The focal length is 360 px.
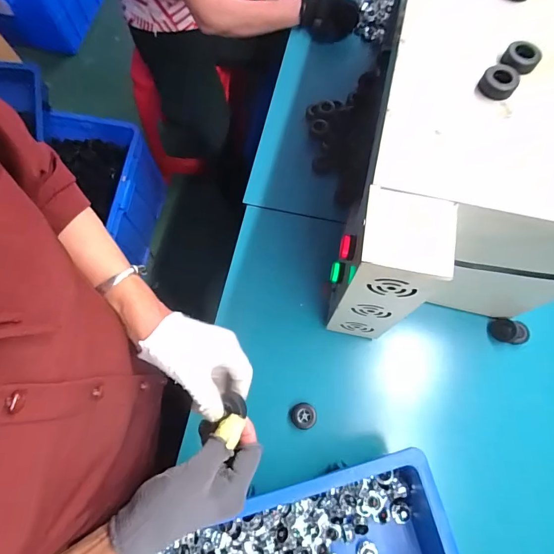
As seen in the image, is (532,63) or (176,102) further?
(176,102)

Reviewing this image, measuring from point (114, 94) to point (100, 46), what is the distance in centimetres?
19.4

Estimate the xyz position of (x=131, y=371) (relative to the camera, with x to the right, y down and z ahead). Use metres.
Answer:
(-0.147, 0.095, 0.361)

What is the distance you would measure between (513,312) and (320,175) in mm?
399

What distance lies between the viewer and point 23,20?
4.957ft

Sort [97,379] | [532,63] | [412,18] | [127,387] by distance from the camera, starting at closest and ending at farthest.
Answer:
[97,379] → [127,387] → [532,63] → [412,18]

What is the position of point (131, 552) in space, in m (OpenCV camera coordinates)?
(-0.126, 0.238, 0.310)

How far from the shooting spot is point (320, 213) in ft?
2.139

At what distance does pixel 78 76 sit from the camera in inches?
67.19

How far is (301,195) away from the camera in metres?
0.671

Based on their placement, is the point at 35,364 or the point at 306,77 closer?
the point at 35,364

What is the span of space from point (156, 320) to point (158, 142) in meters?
1.100

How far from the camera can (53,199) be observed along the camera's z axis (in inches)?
13.68

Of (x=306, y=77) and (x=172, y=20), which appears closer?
(x=306, y=77)

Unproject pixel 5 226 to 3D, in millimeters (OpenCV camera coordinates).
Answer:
(-172, -32, 227)

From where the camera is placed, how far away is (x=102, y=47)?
5.338 ft

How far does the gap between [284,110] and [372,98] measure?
17.4 cm

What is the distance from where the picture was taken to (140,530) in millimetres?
315

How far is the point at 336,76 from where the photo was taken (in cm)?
77.1

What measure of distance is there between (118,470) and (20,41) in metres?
2.053

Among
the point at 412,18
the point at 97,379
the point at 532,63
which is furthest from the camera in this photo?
the point at 412,18

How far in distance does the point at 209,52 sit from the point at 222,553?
1.174 meters

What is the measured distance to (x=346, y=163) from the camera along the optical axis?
0.686m
